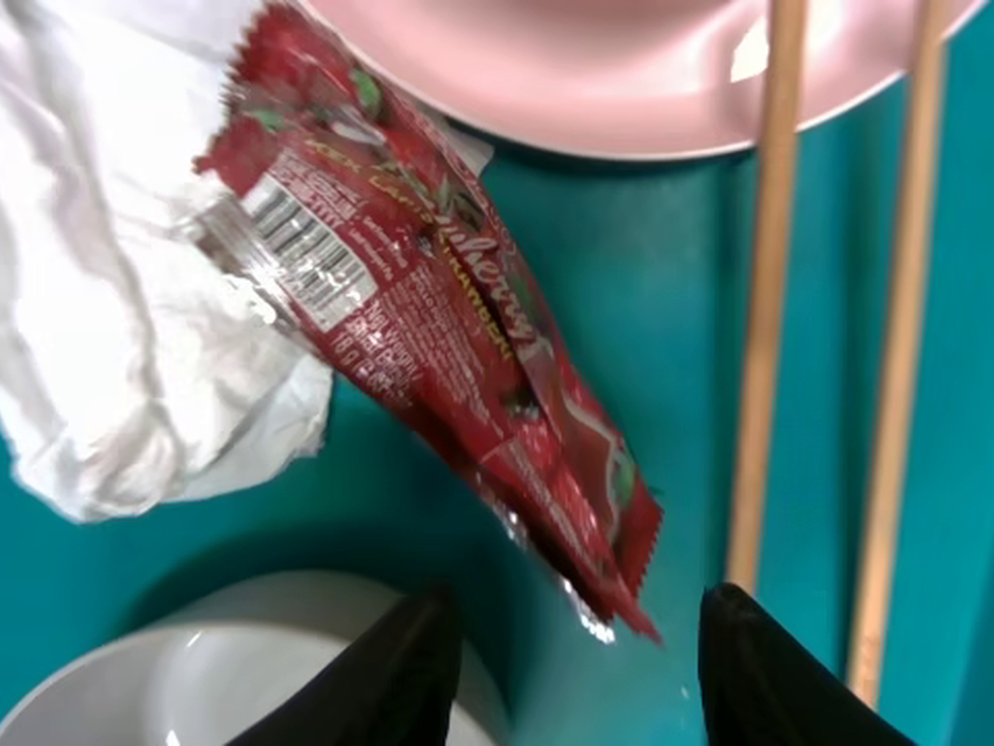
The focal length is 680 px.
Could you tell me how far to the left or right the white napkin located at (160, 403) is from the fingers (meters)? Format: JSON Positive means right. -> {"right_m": -0.090}
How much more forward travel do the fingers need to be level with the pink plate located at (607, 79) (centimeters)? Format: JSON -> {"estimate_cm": 8.9}
